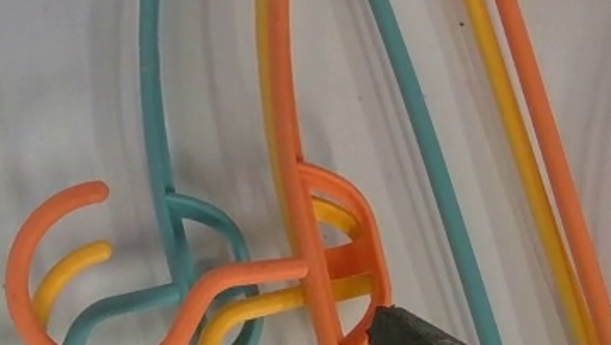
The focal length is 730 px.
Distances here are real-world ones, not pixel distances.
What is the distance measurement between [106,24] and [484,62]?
13.9 cm

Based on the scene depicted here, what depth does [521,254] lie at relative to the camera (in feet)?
0.897

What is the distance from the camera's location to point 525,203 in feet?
0.912

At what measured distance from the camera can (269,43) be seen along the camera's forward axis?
0.248 m

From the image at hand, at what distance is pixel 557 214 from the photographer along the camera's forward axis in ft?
0.920

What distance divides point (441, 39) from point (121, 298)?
15.1cm

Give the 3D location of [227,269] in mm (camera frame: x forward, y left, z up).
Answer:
(218, 24, -29)

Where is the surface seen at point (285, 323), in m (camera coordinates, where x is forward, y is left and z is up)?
(0.251, 0.007, -0.052)

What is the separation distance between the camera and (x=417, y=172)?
0.898ft

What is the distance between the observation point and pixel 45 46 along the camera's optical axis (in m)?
0.259

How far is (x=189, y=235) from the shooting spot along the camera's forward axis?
0.249 m

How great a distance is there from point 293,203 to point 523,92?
0.355 feet

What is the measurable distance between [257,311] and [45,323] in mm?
66

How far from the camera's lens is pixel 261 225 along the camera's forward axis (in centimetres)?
25.8

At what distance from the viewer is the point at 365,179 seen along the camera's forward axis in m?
0.269

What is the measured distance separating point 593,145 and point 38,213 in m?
0.200

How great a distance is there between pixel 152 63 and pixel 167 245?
6.6 cm

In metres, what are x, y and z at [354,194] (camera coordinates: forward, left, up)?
(0.237, -0.014, -0.007)
